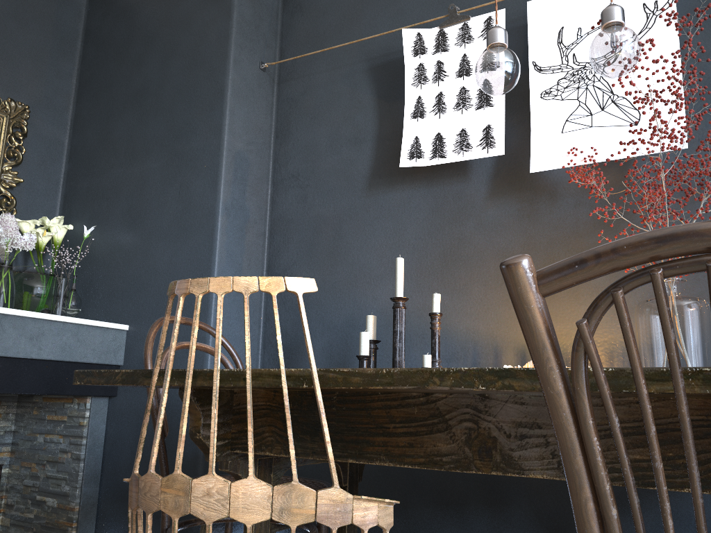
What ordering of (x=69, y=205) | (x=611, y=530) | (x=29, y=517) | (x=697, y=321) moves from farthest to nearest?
(x=69, y=205) → (x=29, y=517) → (x=697, y=321) → (x=611, y=530)

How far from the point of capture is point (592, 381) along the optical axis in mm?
731

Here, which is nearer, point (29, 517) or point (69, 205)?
point (29, 517)

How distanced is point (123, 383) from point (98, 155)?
2143mm

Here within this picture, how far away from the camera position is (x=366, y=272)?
242 cm

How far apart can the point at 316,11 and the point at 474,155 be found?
119cm

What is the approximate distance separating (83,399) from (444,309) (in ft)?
5.00

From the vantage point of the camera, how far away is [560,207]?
6.75 feet

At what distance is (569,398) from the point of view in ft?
1.80

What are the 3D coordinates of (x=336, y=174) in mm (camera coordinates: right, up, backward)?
(-80, 427, -2583)

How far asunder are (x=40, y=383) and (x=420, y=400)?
1.78 meters

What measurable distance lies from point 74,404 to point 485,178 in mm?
1894

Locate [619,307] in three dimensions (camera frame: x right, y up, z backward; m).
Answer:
(0.22, -0.03, -0.50)

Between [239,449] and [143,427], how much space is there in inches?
16.0

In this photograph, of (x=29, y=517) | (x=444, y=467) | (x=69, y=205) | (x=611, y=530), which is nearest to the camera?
(x=611, y=530)

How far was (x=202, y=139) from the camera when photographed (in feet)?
8.58

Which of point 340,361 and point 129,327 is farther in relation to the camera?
point 129,327

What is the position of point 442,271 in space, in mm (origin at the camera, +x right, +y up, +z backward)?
(318, 17, -2244)

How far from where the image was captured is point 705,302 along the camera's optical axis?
1.54m

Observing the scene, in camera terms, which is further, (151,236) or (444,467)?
(151,236)

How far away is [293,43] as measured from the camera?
2858mm

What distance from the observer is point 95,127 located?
10.0 ft

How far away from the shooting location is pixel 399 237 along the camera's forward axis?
236 cm
